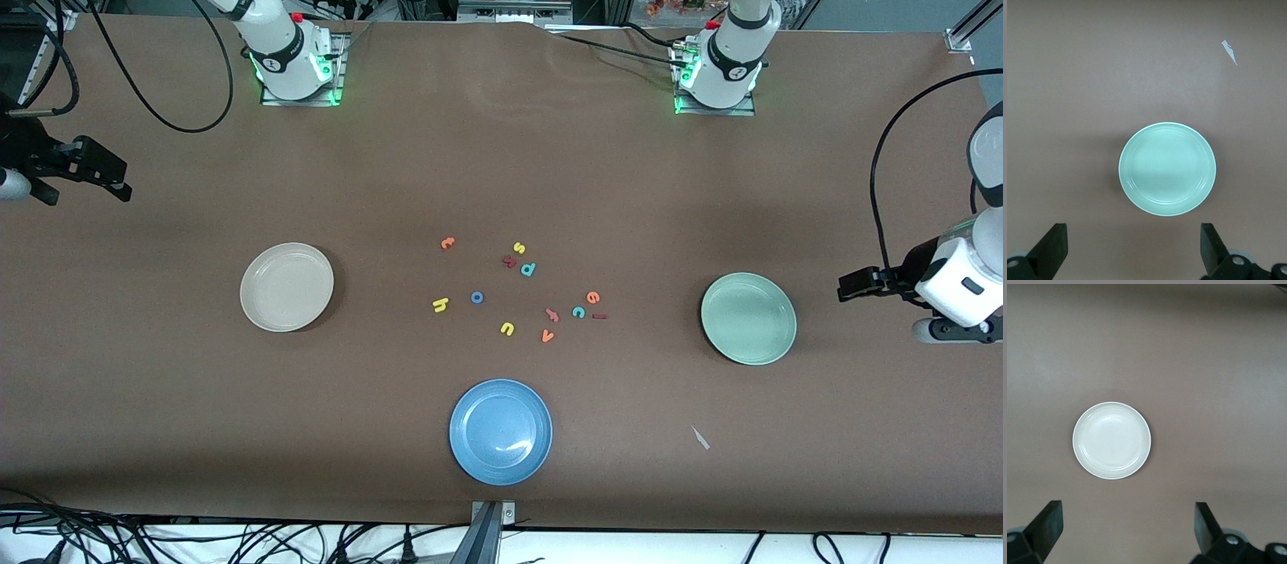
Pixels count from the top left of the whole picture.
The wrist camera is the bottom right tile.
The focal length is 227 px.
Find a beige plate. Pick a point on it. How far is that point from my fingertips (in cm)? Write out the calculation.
Where the fingertips would meet: pixel (1130, 507), depth ≈ 16.4 cm
Beige plate: pixel (1112, 439), depth ≈ 59.5 cm
Forward = object depth - fingertip depth = 59.5 - 16.4 = 43.1 cm
Right of the fingertips ≈ -7.7 cm
Down from the fingertips ≈ -2.2 cm
Total distance = sqrt(forward^2 + right^2 + down^2) = sqrt(43.1^2 + (-7.7)^2 + (-2.2)^2) = 43.8 cm
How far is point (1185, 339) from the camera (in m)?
0.581
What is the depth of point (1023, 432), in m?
0.597
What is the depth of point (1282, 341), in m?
0.582
